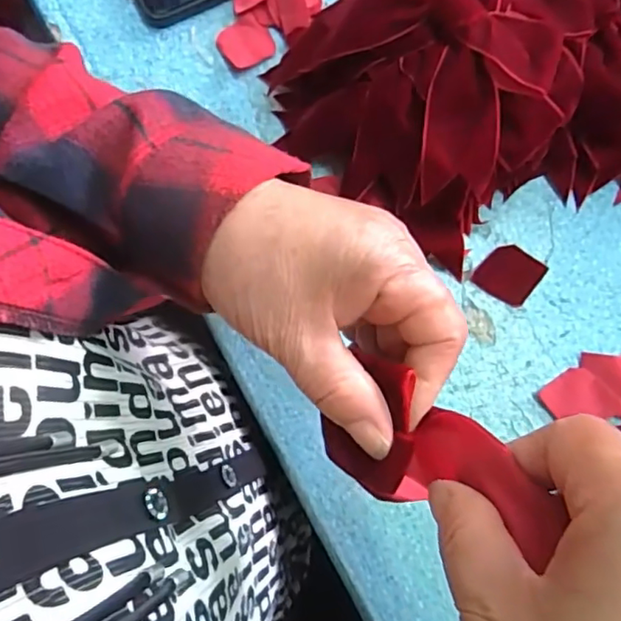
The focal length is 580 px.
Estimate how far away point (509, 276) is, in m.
0.354
